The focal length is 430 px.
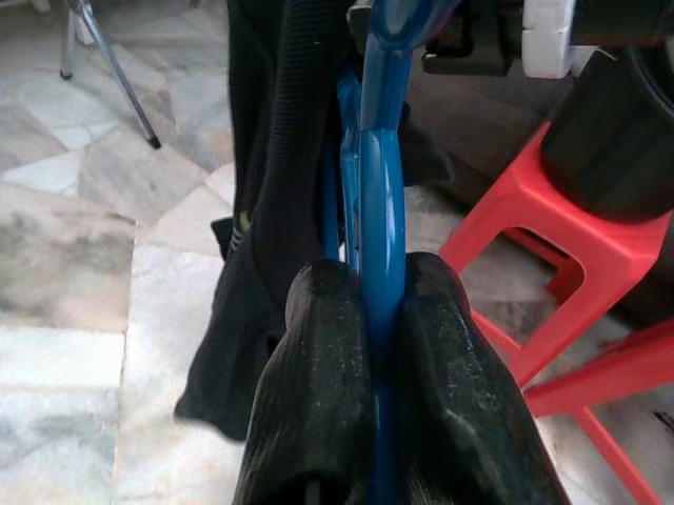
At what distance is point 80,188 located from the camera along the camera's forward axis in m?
1.022

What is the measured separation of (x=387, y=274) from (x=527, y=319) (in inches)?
45.96

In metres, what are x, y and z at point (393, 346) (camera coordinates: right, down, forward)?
(0.009, 0.016, 0.074)

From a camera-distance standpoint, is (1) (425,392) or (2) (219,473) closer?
(1) (425,392)

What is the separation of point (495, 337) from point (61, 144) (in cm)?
116.5

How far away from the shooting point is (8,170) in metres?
1.009

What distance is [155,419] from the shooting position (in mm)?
778

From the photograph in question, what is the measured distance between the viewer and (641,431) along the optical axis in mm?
1059

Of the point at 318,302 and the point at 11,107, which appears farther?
the point at 11,107

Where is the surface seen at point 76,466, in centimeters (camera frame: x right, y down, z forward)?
(-44.7, 36.2, 71.2)

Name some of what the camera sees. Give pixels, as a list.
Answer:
- glossy blue hanger [381,210]

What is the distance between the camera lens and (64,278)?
2.924 ft

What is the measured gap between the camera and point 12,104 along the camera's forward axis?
1.124 metres

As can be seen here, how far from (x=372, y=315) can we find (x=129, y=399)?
2.818 feet

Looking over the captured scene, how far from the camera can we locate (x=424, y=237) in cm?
119.7

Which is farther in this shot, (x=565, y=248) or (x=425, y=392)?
(x=565, y=248)

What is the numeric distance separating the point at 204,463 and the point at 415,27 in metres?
0.843

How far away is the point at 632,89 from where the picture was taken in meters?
0.590
